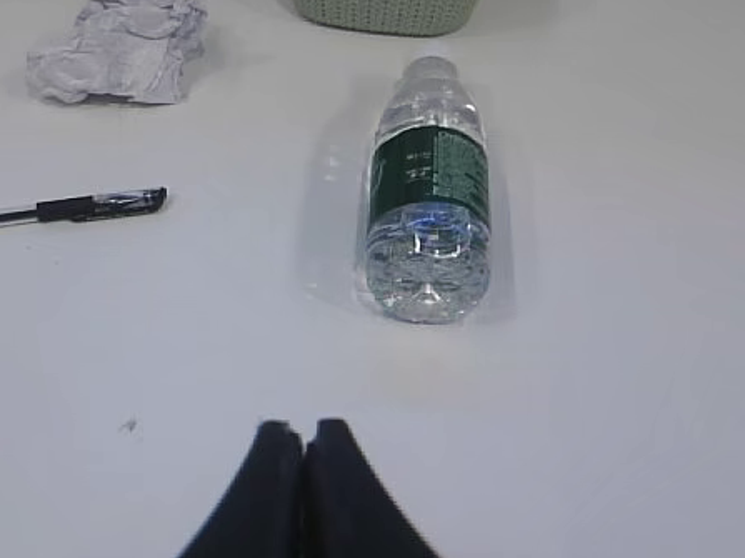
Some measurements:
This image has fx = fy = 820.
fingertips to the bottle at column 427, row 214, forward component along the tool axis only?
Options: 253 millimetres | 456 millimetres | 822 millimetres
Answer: 253 millimetres
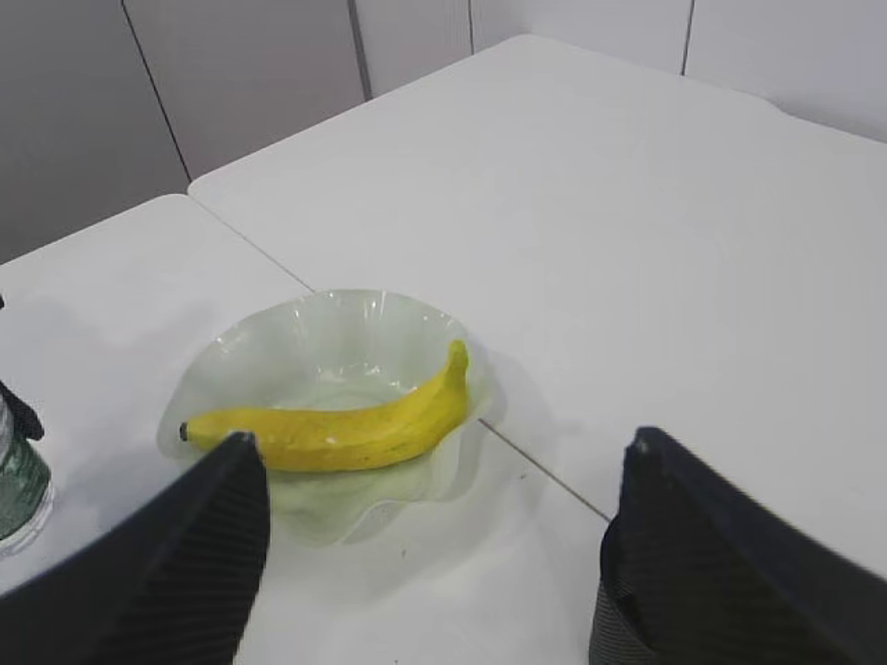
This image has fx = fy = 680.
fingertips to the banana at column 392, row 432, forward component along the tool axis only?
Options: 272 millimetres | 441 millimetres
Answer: 272 millimetres
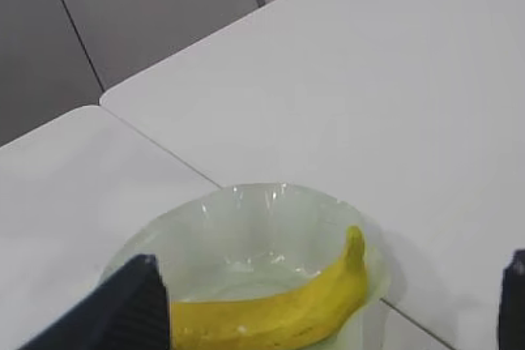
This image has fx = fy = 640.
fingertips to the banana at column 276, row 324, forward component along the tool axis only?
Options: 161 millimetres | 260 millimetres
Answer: 260 millimetres
